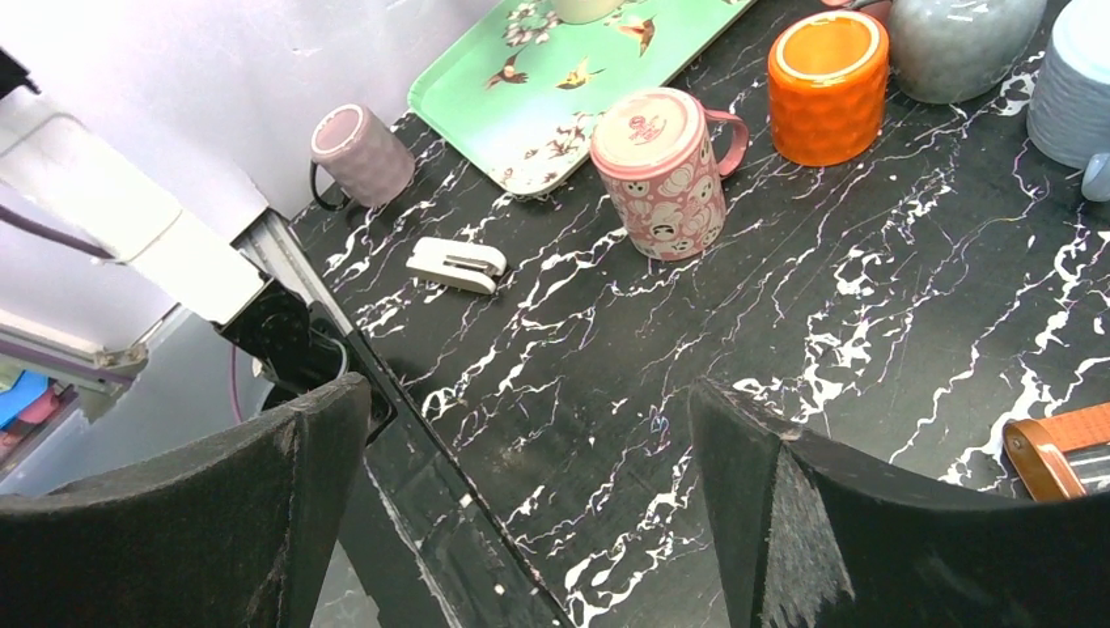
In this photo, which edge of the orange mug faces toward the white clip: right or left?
left
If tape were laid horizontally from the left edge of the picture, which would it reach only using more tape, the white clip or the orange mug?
the orange mug
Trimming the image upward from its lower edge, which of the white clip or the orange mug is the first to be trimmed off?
the white clip
